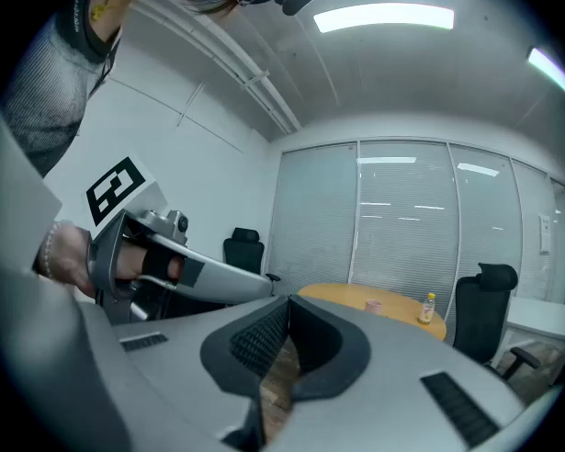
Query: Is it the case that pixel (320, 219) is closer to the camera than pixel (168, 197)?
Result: No
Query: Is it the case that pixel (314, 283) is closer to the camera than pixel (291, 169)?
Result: Yes
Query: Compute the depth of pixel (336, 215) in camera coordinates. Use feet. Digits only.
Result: 4.9
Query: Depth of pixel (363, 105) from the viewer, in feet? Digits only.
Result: 4.6
